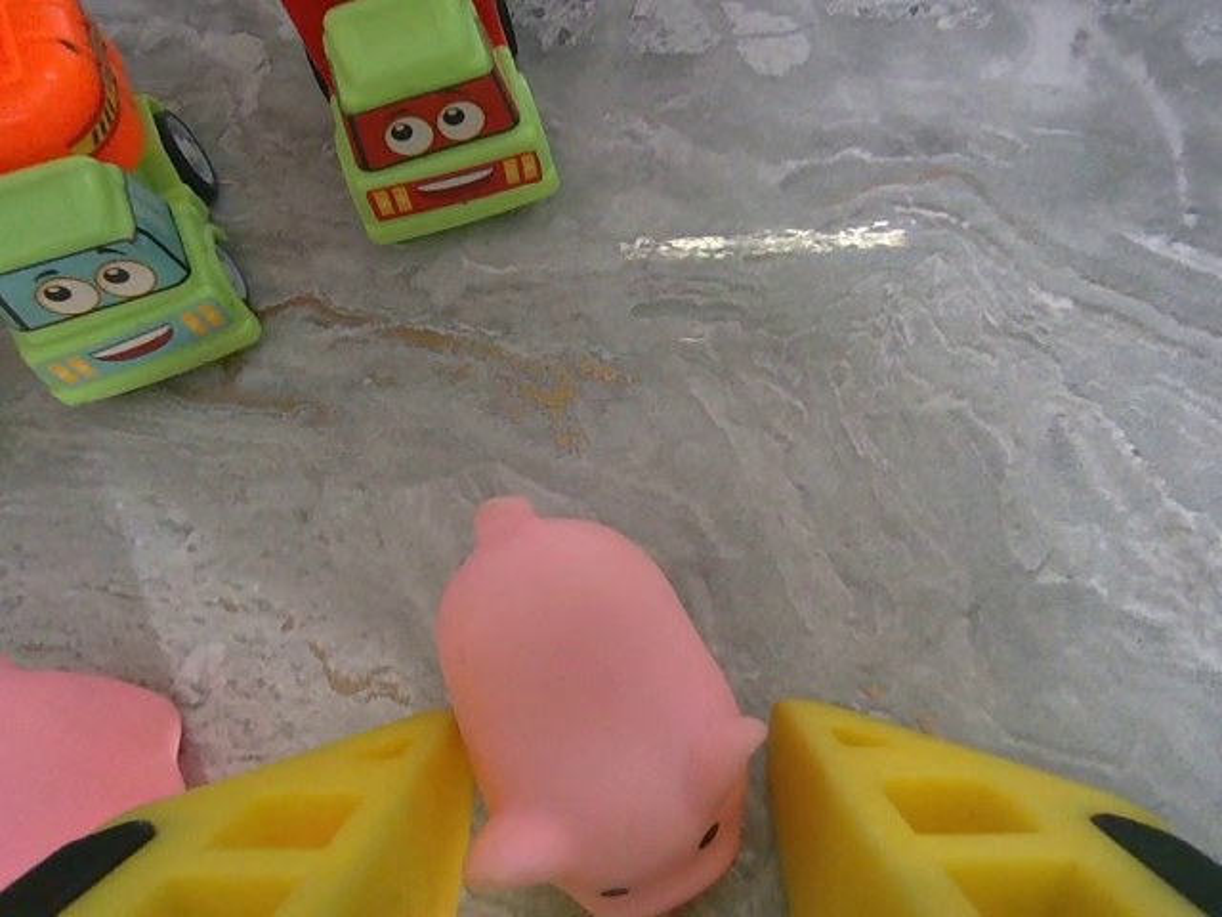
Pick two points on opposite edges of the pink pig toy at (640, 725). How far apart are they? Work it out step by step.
Physical size ≈ 3.4 cm
Edges: (445, 680), (752, 752)
Size in the image = √((752 − 445)² + (752 − 680)²) = 315 px
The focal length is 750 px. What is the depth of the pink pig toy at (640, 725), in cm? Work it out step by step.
Depth = focal length × physical size / size in the image = 750 × 3.4 / 315 = 8.1 cm
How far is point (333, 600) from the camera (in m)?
0.11
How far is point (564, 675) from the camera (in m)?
0.08
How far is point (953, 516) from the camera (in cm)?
10.4
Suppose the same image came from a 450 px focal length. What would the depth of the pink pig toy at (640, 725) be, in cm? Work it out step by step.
Depth = focal length × physical size / size in the image = 450 × 3.4 / 315 = 4.9 cm
